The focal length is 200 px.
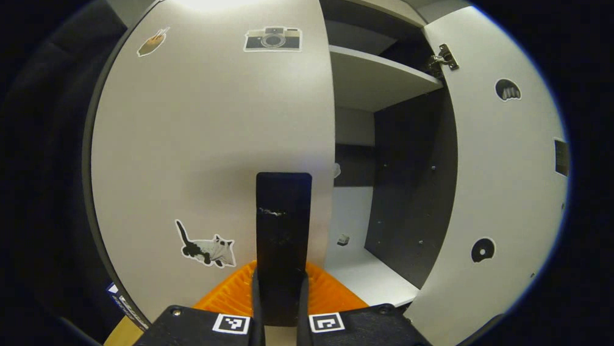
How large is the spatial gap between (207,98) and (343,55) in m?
0.17

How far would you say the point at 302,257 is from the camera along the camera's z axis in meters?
0.10

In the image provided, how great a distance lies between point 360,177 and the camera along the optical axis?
530 mm

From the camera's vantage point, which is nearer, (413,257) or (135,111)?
(135,111)

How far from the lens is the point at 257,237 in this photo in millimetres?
101

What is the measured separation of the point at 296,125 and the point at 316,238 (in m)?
0.10

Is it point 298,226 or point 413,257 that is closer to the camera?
point 298,226

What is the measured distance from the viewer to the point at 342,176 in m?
0.52

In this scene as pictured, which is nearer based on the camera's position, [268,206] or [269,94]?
[268,206]

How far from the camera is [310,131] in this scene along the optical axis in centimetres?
13.8

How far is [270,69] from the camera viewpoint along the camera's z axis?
12.8 centimetres

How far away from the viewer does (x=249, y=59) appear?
0.12 m

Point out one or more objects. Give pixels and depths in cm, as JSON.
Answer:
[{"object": "shoe cabinet", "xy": [351, 138], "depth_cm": 51.0}]

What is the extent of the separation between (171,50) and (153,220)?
167 millimetres

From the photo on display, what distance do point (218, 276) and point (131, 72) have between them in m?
0.22

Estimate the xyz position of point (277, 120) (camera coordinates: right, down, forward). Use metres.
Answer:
(-0.020, -0.042, 0.132)

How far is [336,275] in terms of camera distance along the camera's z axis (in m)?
0.38

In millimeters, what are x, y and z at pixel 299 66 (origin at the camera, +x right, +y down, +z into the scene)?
(-2, -96, 133)
